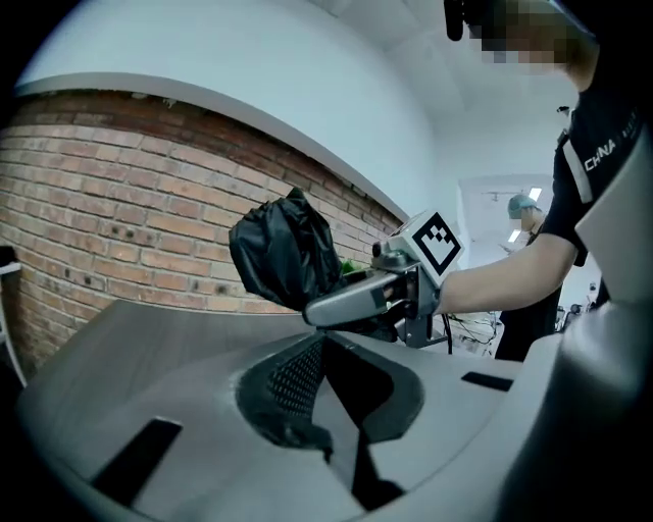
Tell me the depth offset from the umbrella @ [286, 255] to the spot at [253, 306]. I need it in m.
Roughly 0.419 metres farther from the camera.
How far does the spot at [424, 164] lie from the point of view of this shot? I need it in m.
It's 1.145 metres away.
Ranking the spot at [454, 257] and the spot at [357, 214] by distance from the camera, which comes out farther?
The spot at [357, 214] is the more distant one.
